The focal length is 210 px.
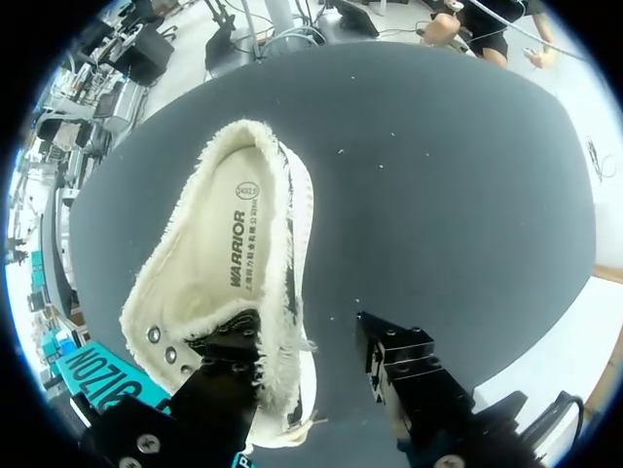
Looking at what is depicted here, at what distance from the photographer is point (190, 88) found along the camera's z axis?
0.501ft

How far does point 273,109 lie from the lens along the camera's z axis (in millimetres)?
146

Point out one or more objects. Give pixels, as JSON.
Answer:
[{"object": "shoe", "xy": [219, 257]}]

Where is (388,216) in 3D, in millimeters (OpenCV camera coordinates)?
(51, -17, 142)

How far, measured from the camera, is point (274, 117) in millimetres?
146

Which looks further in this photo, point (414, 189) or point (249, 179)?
point (414, 189)

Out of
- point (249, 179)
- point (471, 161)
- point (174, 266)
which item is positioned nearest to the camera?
point (174, 266)

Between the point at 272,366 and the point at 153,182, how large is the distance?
21.4 cm

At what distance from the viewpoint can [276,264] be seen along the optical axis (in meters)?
0.083

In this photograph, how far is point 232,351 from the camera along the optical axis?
0.068 meters

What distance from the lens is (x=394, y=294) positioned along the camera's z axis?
144 mm

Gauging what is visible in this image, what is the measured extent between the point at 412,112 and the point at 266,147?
0.127 meters

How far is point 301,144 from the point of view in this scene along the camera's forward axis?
145 mm

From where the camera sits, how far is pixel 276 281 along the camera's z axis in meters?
0.080

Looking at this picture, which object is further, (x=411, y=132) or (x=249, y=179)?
(x=411, y=132)

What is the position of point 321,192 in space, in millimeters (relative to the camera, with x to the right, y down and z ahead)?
(2, -35, 145)

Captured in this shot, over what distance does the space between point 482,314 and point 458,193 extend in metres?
0.114

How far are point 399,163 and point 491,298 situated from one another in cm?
15.1
